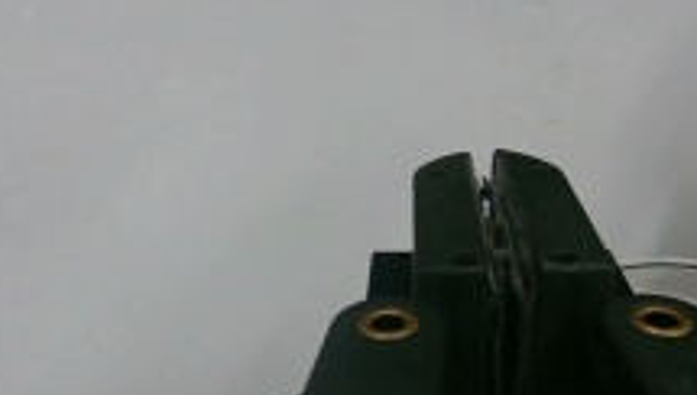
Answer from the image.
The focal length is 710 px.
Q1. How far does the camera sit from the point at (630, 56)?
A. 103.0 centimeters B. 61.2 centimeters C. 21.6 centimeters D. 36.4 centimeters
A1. D.

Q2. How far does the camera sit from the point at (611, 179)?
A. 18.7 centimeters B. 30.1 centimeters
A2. B.

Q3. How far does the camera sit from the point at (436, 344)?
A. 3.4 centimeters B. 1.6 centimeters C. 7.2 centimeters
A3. C.

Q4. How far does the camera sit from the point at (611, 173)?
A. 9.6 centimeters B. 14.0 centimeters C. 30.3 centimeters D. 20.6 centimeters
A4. C.

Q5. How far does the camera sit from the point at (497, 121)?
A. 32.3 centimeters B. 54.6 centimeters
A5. A.

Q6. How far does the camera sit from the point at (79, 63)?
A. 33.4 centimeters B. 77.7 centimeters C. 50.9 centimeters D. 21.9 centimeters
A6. A.

